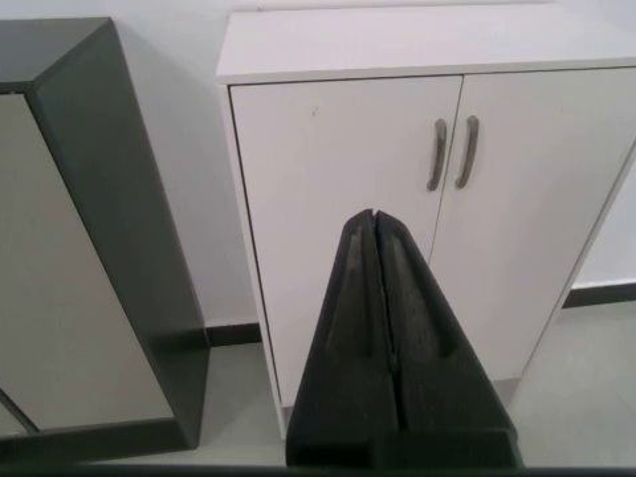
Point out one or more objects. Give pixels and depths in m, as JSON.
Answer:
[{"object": "cabinet", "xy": [355, 159], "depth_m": 0.522}]

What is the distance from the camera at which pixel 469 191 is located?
0.57 m

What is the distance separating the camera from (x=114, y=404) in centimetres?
78.6

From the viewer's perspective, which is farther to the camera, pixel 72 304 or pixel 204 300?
pixel 204 300

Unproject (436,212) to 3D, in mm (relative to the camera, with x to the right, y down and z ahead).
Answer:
(162, -35, 583)

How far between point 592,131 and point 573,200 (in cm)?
10.7

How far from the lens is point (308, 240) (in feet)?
1.94

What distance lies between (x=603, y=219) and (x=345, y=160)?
1.345 feet

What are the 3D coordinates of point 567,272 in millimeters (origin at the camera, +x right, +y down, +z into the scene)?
(415, 57, 691)

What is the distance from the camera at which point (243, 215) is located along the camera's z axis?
549 millimetres

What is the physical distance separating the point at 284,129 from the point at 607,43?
421 millimetres

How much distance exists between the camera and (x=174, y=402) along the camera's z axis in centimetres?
80.9

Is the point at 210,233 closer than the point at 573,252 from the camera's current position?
No

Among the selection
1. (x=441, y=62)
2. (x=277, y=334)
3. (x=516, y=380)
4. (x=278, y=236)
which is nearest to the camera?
(x=441, y=62)

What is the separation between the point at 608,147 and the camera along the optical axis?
55.0 cm

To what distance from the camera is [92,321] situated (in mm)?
649

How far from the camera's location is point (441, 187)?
560 mm
